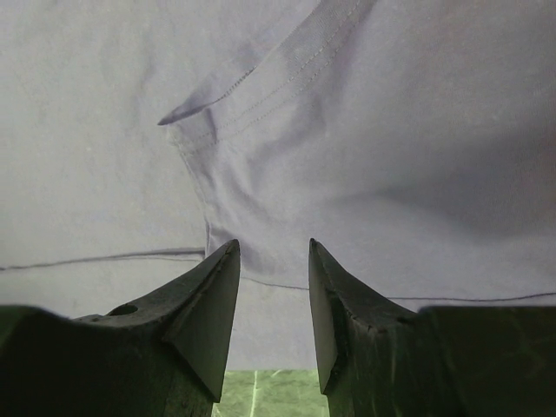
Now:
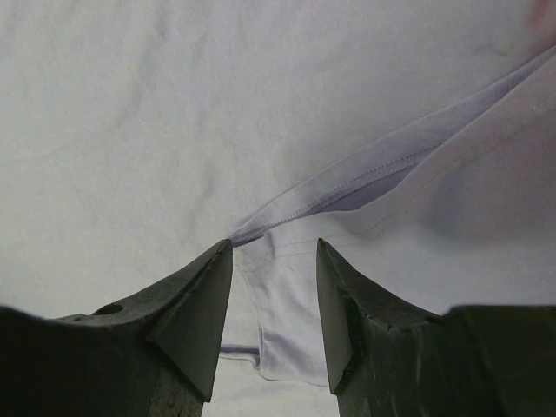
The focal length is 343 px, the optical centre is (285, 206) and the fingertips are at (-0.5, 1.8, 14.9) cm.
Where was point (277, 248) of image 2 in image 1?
[218, 128]
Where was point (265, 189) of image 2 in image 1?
[203, 62]
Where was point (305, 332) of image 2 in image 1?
[251, 224]
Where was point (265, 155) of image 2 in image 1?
[201, 23]
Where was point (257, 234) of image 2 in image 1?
[196, 110]
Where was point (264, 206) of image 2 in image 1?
[203, 80]
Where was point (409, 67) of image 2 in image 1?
out of view
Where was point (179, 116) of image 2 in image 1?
out of view
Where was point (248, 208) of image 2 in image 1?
[188, 87]
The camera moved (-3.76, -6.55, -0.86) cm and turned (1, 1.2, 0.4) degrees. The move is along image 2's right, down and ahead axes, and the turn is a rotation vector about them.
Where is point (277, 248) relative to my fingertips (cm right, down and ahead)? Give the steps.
In image 1: (218, 128)
Lens distortion: small
Without the rotation = (218, 128) rotated by (-1, -1.2, -0.4) degrees = (210, 134)
Parallax in y = 134 - 248 = -114 px
Pixels from centre = 134 - 206 = -72 px
Depth = (focal length · move down - pixels from centre · move ahead) / parallax = (343 · (-6.55) - (-72) · (-0.86)) / (-114) = (-2246.65 - 61.92) / (-114) = -2308.57 / (-114) = 20.3 cm
Right of the camera = (x - centre x) · depth / focal length = (277 - 285) · 20.3 / 343 = -0.5 cm
Down from the camera = (y - centre y) · depth / focal length = (248 - 206) · 20.3 / 343 = 2.5 cm
Offset = (right, down, depth) - fingertips = (-0.5, 2.5, 20.3) - (-0.5, 1.8, 14.9) = (0.0, 0.7, 5.4) cm
Between the fingers? no
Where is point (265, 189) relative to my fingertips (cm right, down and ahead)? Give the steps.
In image 1: (203, 62)
Lens distortion: small
Without the rotation = (203, 62) rotated by (-1, -1.2, -0.4) degrees = (195, 69)
Parallax in y = 69 - 189 = -120 px
Pixels from centre = 69 - 206 = -137 px
Depth = (focal length · move down - pixels from centre · move ahead) / parallax = (343 · (-6.55) - (-137) · (-0.86)) / (-120) = (-2246.65 - 117.82) / (-120) = -2364.47 / (-120) = 19.7 cm
Right of the camera = (x - centre x) · depth / focal length = (265 - 285) · 19.7 / 343 = -1.1 cm
Down from the camera = (y - centre y) · depth / focal length = (189 - 206) · 19.7 / 343 = -1.0 cm
Offset = (right, down, depth) - fingertips = (-1.1, -1.0, 19.7) - (-0.5, 1.8, 14.9) = (-0.6, -2.8, 4.8) cm
Between the fingers? no
